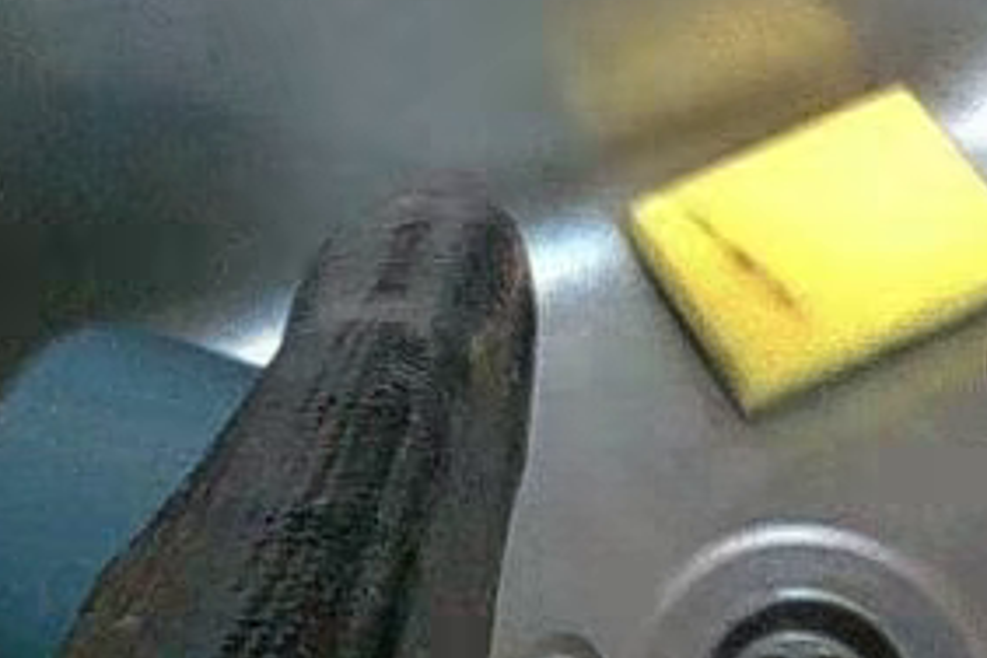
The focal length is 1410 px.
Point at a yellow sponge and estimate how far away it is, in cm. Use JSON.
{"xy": [838, 239], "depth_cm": 39.7}
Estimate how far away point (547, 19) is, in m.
0.355
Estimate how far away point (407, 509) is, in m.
0.067
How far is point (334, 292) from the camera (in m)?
0.086
